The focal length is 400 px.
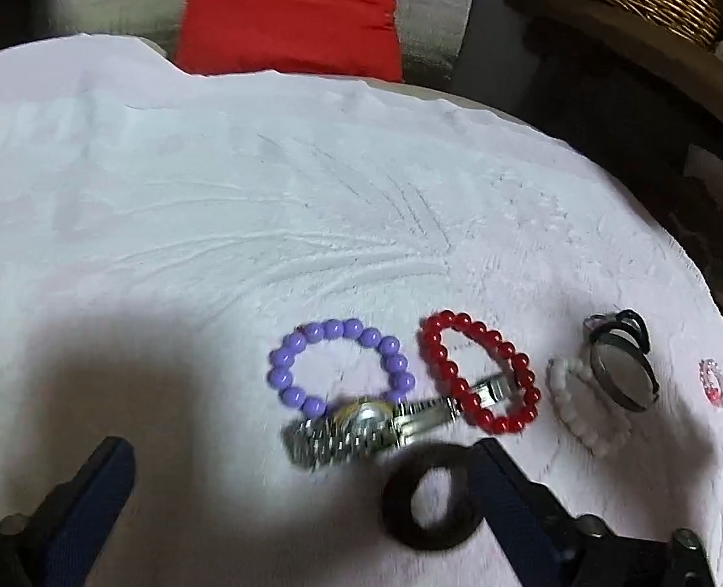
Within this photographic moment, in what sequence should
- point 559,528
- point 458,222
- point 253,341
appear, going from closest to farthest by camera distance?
point 559,528 < point 253,341 < point 458,222

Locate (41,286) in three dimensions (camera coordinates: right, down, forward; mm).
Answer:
(-178, -8, 174)

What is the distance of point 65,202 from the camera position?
0.742ft

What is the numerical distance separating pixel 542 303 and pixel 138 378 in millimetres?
237

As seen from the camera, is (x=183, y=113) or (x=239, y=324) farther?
(x=183, y=113)

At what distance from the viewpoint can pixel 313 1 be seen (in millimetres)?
583

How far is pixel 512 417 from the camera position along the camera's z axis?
0.583 ft

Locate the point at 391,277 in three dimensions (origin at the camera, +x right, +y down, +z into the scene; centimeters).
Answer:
(1.7, -0.9, 22.6)

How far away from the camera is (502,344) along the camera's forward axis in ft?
0.66

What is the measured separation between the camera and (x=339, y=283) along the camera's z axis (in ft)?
0.70

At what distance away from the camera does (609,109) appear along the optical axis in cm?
73.5

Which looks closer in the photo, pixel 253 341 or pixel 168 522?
pixel 168 522

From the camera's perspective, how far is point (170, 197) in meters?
0.24

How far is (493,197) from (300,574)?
307mm

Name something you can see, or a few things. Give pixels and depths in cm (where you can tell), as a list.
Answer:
- white cloth (233,192): 25.8 cm
- silver watch (364,431): 15.7 cm
- black ring bangle (433,507)

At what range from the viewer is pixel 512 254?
0.27 meters

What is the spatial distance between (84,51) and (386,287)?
0.52 meters

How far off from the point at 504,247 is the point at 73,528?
28.6 cm
